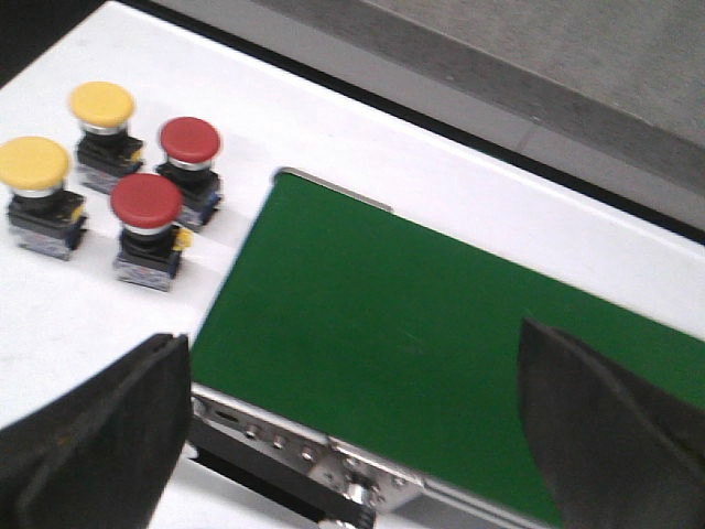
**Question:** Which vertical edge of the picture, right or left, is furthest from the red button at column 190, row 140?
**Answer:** right

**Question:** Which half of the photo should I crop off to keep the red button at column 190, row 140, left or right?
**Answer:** right

